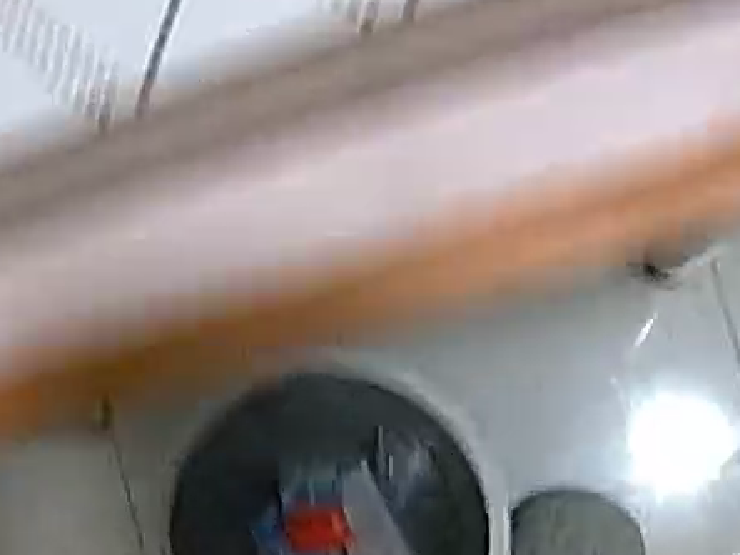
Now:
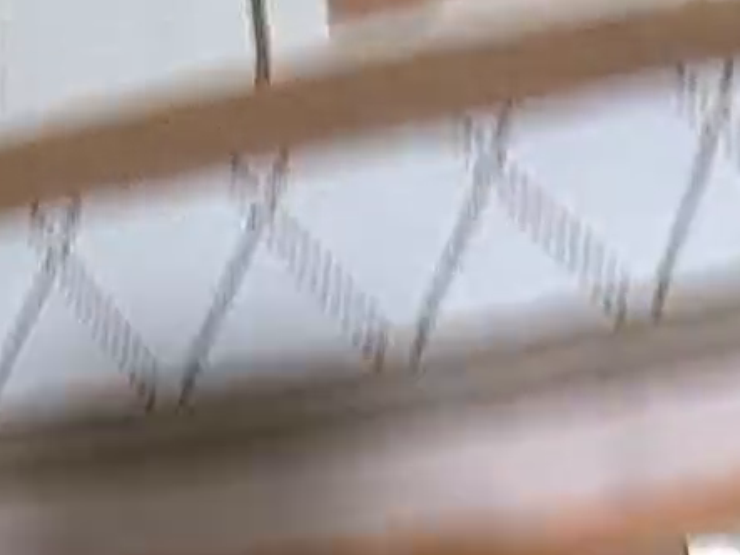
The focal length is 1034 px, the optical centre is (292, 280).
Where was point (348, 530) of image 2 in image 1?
[104, 310]
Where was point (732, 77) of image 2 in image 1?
out of view
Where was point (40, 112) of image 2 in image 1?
out of view
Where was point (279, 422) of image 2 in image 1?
[14, 206]
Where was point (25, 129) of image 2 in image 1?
out of view
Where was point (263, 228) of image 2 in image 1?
out of view
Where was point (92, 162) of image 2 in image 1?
out of view
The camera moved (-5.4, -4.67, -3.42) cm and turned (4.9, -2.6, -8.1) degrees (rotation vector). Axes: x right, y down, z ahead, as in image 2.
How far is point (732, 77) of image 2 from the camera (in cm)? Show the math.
Match in image 1: out of view, so can't triangulate
Estimated depth ≈ 28.8 cm
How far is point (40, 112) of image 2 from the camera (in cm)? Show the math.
Match in image 1: out of view, so can't triangulate
Estimated depth ≈ 34.2 cm
